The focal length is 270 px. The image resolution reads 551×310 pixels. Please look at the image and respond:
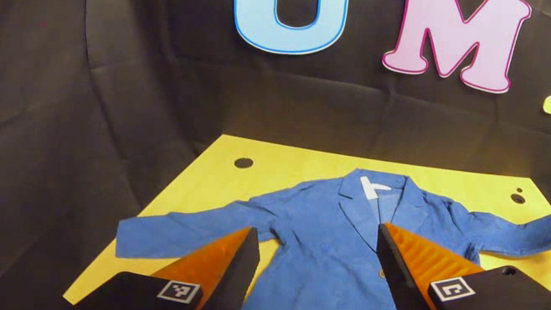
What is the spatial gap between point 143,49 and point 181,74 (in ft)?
0.539

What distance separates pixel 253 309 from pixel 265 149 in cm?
53.4

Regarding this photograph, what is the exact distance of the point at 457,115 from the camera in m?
0.595

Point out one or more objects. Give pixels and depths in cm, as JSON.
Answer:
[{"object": "bench", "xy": [281, 162], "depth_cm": 75.0}, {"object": "blue jacket", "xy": [323, 278], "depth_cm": 42.2}]

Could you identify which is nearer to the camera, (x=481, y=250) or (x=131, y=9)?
(x=481, y=250)

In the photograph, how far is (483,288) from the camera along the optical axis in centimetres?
5.9

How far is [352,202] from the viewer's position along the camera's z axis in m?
0.598

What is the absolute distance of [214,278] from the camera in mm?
97

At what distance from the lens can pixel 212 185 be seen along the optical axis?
652 millimetres

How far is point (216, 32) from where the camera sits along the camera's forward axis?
65.8cm

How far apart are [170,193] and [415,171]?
675 millimetres

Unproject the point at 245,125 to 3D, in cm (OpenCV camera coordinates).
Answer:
(-9.5, -10.5, 84.1)

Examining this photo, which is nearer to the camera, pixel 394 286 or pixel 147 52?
pixel 394 286

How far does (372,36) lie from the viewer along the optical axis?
21.47 inches

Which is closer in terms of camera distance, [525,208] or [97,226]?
[525,208]

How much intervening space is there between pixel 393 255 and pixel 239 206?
1.591ft

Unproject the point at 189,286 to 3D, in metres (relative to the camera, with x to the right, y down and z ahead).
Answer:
(-0.033, 0.054, 0.083)

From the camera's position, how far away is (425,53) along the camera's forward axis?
0.525 meters
